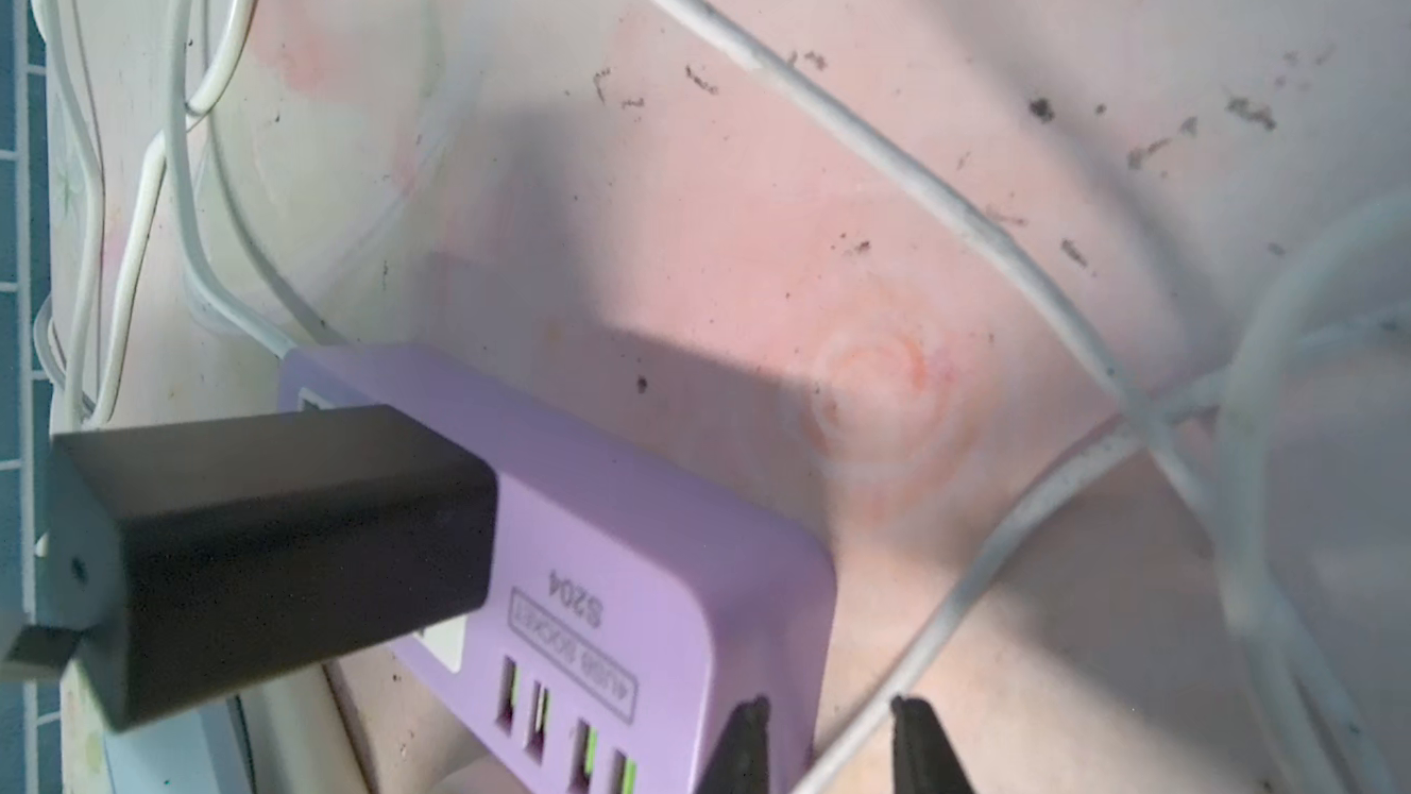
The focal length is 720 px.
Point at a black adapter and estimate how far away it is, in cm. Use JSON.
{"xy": [270, 530], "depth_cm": 10.3}
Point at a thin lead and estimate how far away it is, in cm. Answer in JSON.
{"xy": [951, 598], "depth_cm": 11.4}
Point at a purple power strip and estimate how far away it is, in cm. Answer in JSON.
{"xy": [655, 598], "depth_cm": 10.9}
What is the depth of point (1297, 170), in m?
0.087
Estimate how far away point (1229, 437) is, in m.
0.092
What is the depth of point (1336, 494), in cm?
8.6
